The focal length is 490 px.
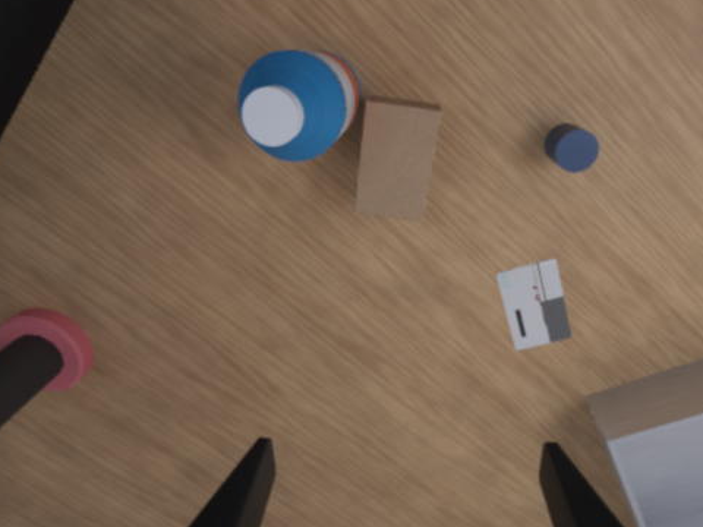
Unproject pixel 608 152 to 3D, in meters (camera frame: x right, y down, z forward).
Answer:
(0.210, -0.090, 0.388)

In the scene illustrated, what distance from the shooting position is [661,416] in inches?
16.42

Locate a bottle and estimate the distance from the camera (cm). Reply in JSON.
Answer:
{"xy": [302, 103], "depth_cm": 27.7}

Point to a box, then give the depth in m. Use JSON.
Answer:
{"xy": [396, 157], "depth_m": 0.361}

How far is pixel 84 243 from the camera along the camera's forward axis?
1.579 feet

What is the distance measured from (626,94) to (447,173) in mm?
149

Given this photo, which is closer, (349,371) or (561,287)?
(561,287)

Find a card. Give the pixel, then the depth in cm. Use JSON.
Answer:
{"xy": [535, 305], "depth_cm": 44.8}

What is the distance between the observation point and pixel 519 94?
38.0cm

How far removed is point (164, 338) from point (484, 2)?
0.423 meters

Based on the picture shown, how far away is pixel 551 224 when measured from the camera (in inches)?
16.42

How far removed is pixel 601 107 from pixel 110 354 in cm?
52.1

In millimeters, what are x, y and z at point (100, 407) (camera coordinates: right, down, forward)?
(-276, 160, 562)

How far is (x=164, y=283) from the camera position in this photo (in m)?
0.488

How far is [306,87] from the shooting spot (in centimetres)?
28.1

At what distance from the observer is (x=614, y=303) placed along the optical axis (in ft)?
1.438

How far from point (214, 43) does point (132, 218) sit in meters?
0.175

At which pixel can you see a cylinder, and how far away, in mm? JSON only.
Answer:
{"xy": [571, 147], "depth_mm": 356}

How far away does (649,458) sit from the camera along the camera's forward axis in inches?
19.63
